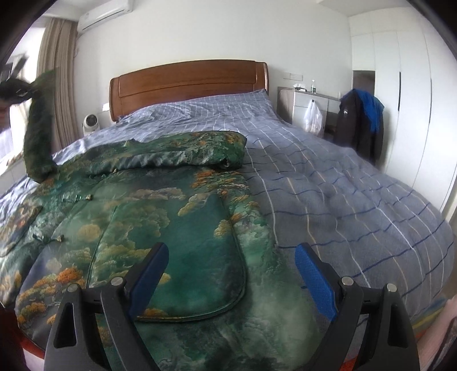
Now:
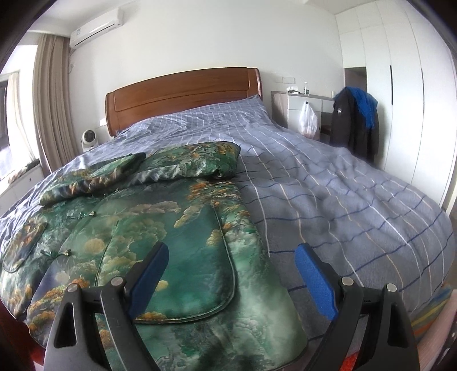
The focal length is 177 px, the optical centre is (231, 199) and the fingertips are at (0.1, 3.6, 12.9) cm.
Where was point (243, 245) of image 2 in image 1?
[254, 238]
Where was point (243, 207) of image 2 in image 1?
[252, 198]
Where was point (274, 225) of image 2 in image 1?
[282, 219]
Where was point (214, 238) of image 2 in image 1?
[223, 229]
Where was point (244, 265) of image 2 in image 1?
[256, 259]
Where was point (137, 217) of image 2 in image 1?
[137, 203]
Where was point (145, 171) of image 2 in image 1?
[148, 153]
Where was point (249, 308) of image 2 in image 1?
[261, 307]
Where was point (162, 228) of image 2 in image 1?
[164, 216]
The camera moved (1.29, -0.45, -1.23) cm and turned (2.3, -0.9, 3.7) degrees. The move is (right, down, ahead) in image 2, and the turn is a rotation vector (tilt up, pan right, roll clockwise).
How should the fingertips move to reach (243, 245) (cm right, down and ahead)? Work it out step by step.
In image 1: (254, 238)
Lens distortion: small
Without the rotation = (254, 238) rotated by (-2.3, 0.9, -3.7) degrees = (260, 244)
Disparity in x = 260 − 243 = 17 px
Pixels from centre = 260 − 231 = 29 px
Depth = (focal length × move right − pixels from centre × move ahead) / disparity = (177 × 1.29 − 29 × (-1.23)) / 17 = (228.33 − (-35.67)) / 17 = 264 / 17 = 15.5 cm
Right of the camera = (x − centre x) × depth / focal length = (243 − 231) × 15.5 / 177 = 1.1 cm
Down from the camera = (y − centre y) × depth / focal length = (245 − 199) × 15.5 / 177 = 4.0 cm
Offset = (right, down, depth) − fingertips = (1.1, 4.0, 15.5) − (0.1, 3.6, 12.9) = (1.0, 0.4, 2.6) cm
Between the fingers? no
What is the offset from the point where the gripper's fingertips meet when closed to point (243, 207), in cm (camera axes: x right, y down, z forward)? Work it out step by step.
In image 1: (252, 198)
Lens distortion: small
Without the rotation = (252, 198) rotated by (-2.3, 0.9, -3.7) degrees = (255, 204)
Disparity in x = 255 − 243 = 12 px
Pixels from centre = 255 − 231 = 24 px
Depth = (focal length × move right − pixels from centre × move ahead) / disparity = (177 × 1.29 − 24 × (-1.23)) / 12 = (228.33 − (-29.52)) / 12 = 257.85 / 12 = 21.5 cm
Right of the camera = (x − centre x) × depth / focal length = (243 − 231) × 21.5 / 177 = 1.5 cm
Down from the camera = (y − centre y) × depth / focal length = (207 − 199) × 21.5 / 177 = 1.0 cm
Offset = (right, down, depth) − fingertips = (1.5, 1.0, 21.5) − (0.1, 3.6, 12.9) = (1.4, -2.6, 8.6) cm
Between the fingers? no
